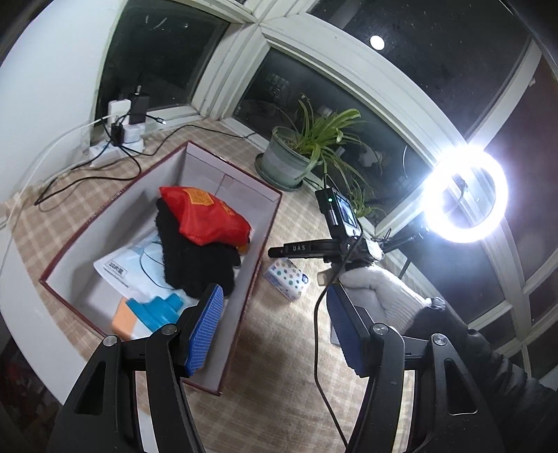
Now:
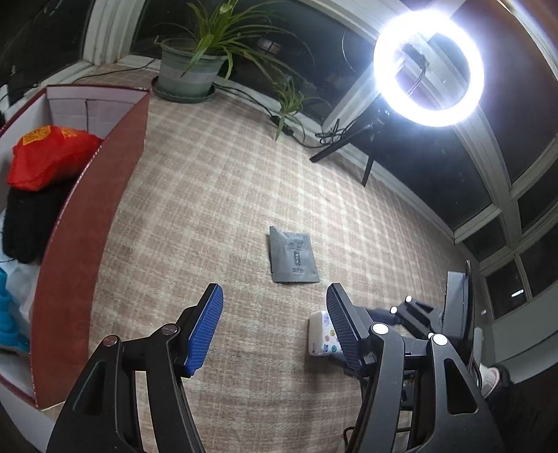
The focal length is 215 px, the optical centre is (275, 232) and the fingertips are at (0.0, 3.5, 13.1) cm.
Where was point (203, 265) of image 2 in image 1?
[293, 324]
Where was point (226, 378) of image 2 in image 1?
[293, 396]
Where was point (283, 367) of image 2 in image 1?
[326, 397]
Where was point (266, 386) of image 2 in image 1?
[314, 407]
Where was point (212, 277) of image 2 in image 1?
[297, 332]
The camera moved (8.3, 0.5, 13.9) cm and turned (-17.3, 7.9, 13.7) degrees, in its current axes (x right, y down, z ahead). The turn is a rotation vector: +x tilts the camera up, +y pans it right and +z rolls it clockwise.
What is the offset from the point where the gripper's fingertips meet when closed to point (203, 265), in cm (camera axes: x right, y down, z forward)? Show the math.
Same point in image 1: (293, 324)
Lens distortion: too large to triangulate
Estimated depth ~ 22.3 cm
Right of the camera ~ -7.8 cm
Down from the camera ~ 3.7 cm
Offset = (right, down, depth) - fingertips = (-7.8, 3.7, 22.3) - (0.0, 3.5, 13.1) = (-7.8, 0.2, 9.2) cm
Between the fingers? no
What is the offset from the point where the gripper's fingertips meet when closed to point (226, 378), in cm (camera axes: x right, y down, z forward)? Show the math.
Same point in image 1: (293, 396)
Lens distortion: too large to triangulate
Estimated depth ~ 17.0 cm
Right of the camera ~ -4.8 cm
Down from the camera ~ 14.2 cm
Offset = (right, down, depth) - fingertips = (-4.8, 14.2, 17.0) - (0.0, 3.5, 13.1) = (-4.8, 10.7, 3.9) cm
Between the fingers? no
